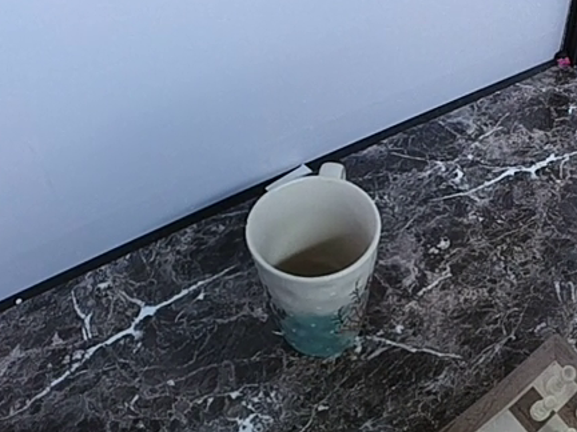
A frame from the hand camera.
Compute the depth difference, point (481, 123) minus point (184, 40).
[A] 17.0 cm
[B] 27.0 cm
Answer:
A
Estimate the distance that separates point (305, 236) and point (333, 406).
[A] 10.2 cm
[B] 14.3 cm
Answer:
B
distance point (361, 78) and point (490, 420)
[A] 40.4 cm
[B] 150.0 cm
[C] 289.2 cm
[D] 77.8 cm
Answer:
A
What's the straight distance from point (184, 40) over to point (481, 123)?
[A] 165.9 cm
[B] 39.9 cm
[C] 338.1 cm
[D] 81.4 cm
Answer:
B
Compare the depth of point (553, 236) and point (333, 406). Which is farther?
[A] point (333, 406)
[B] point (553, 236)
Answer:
B
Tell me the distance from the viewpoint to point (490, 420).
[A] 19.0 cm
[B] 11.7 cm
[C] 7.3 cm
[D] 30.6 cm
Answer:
D
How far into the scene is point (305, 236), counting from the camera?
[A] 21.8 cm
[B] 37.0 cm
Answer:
B
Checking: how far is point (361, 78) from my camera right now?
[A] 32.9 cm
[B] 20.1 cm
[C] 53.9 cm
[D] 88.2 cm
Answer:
C
